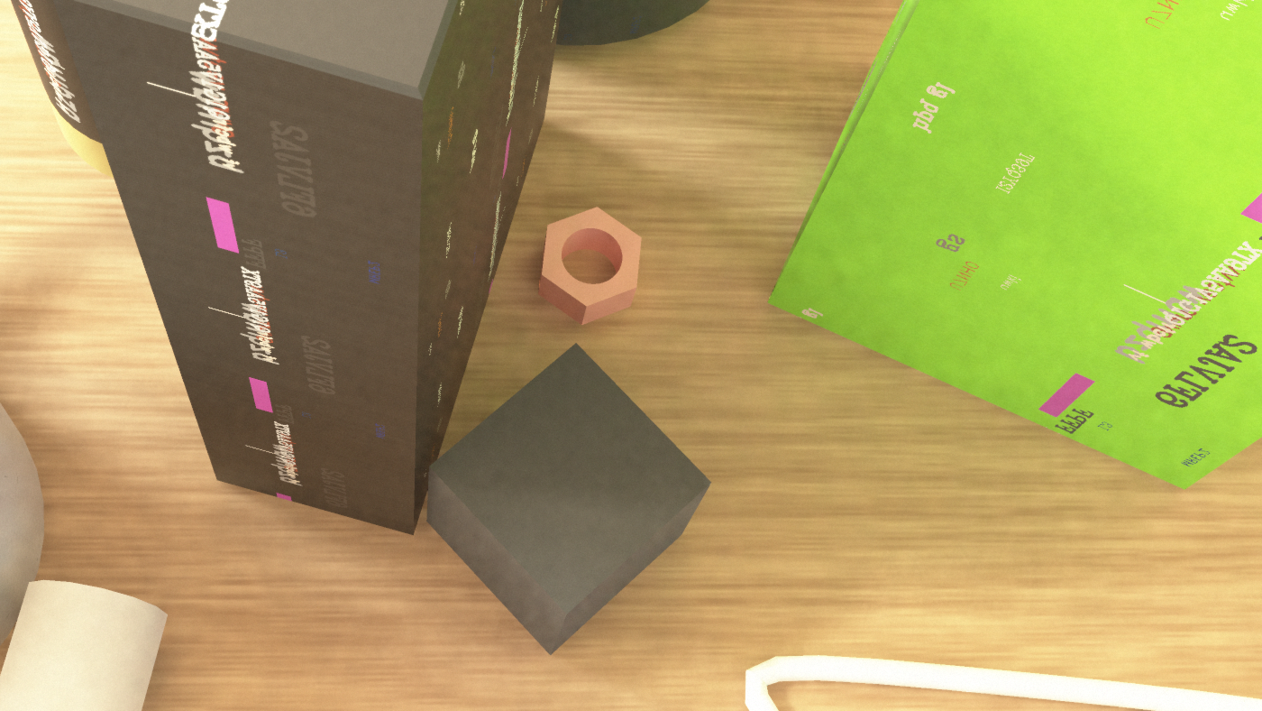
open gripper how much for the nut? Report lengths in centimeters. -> To fit around the nut, the fingers should spread 1.9 centimeters.
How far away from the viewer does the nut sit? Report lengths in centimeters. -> The range from the camera to the nut is 35.2 centimeters.
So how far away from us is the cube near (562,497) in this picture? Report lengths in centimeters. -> The cube near (562,497) sits 30.0 centimeters from the camera.
